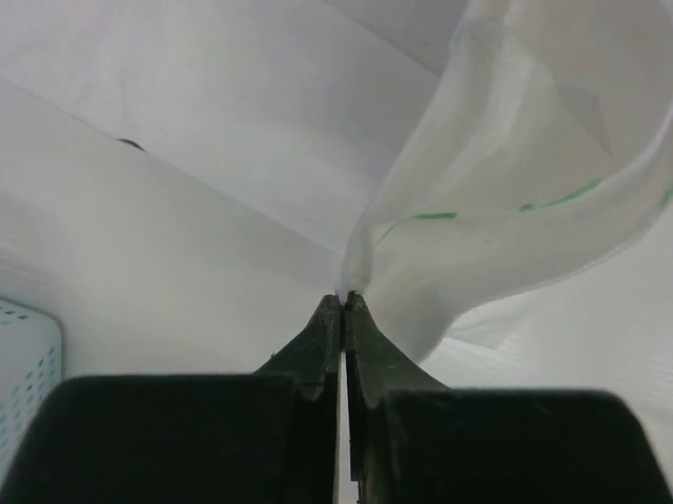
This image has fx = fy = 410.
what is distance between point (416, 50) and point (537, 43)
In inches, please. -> 2.3 in
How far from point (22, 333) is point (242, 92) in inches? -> 8.8 in
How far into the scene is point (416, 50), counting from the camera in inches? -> 8.4 in
